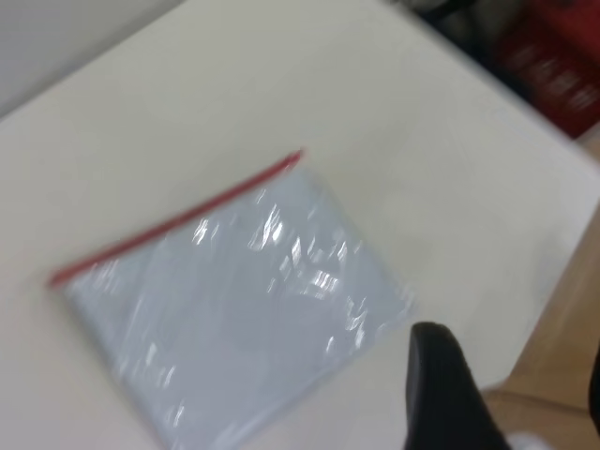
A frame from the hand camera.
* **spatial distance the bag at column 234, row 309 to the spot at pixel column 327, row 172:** 201 mm.
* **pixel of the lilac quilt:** Not in view.
